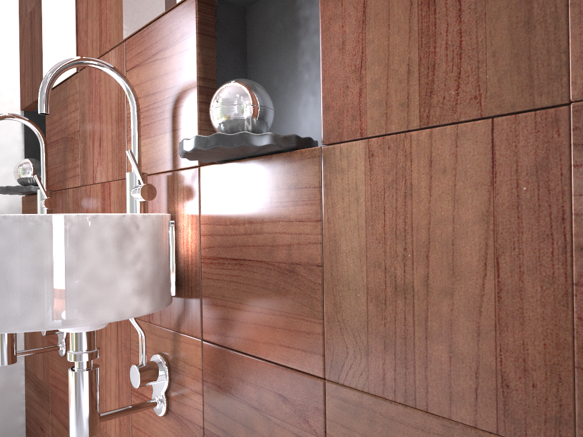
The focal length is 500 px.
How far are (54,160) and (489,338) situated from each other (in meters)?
1.45

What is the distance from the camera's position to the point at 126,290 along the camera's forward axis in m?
0.79

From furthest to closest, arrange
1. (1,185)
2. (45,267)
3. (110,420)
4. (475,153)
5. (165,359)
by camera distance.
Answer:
(1,185), (110,420), (165,359), (45,267), (475,153)

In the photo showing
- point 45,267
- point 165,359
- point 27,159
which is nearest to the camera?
point 45,267

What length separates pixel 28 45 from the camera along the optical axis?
1776 mm

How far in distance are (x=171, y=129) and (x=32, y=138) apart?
1.17 meters

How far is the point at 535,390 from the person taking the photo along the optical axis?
18.7 inches

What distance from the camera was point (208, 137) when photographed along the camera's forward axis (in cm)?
71

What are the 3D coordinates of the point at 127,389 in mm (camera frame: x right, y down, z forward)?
(-383, 399, 1177)

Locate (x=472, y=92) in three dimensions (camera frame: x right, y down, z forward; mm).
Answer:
(185, -129, 518)

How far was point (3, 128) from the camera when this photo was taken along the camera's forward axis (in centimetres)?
183

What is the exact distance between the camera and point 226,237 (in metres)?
0.86

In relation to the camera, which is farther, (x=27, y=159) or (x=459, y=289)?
(x=27, y=159)

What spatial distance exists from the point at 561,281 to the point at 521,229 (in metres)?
0.06

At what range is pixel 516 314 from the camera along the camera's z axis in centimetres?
49

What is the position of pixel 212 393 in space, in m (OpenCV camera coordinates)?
(-0.14, 0.31, 0.90)

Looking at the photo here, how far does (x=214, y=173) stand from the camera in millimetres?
883

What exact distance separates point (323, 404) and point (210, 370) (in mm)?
286

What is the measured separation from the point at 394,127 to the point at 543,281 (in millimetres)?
236

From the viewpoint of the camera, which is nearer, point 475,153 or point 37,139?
point 475,153

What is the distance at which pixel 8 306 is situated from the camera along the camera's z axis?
2.31 feet

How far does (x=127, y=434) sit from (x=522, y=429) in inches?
38.1

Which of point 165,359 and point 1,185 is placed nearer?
point 165,359
